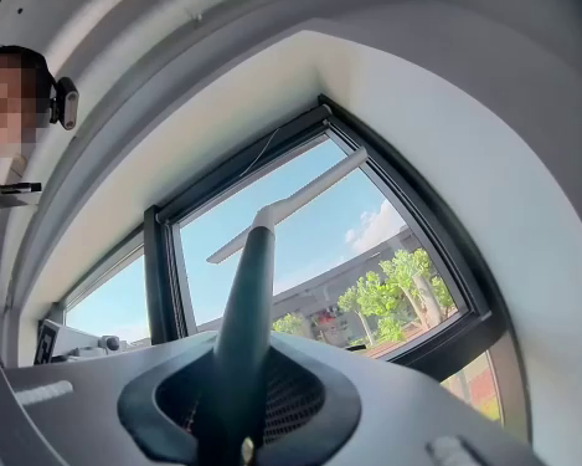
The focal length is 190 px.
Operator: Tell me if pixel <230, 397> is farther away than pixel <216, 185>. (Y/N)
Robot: N
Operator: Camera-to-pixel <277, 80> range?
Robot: 21.1 inches
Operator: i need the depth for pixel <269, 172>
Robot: 30.9 inches
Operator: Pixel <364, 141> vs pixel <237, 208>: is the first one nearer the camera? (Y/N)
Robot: Y
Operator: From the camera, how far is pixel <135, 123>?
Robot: 19.1 inches
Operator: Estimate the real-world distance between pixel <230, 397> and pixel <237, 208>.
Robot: 30.4 inches
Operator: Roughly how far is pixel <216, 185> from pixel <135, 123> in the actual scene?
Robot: 15.5 inches
